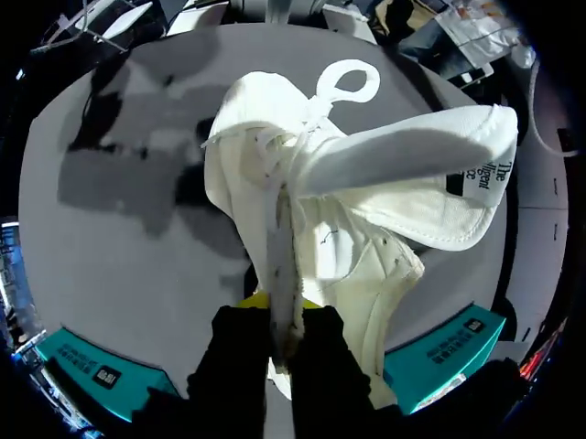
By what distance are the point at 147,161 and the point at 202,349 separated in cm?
27.7

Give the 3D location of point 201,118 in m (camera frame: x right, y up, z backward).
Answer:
(-0.109, 0.129, -0.208)

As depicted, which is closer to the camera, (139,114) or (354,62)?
(139,114)

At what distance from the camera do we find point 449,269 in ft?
0.915

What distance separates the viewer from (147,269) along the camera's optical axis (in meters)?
0.205

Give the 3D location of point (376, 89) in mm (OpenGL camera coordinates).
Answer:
(146, 211, -237)

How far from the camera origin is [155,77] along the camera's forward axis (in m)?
0.190

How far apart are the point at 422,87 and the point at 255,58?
1.095ft

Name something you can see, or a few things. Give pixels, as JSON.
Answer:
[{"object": "shoe", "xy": [311, 248]}, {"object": "tongue", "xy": [331, 247]}]

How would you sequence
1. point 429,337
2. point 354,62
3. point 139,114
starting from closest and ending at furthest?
point 139,114
point 354,62
point 429,337

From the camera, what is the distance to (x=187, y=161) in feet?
0.684

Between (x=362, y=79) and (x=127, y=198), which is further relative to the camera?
(x=362, y=79)

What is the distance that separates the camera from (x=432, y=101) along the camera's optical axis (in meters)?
0.260

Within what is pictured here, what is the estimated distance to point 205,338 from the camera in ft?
0.721

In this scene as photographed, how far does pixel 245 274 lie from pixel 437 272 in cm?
33.7

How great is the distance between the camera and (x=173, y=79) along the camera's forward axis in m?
0.196

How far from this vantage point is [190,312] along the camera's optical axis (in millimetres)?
216

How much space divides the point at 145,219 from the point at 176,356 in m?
0.218
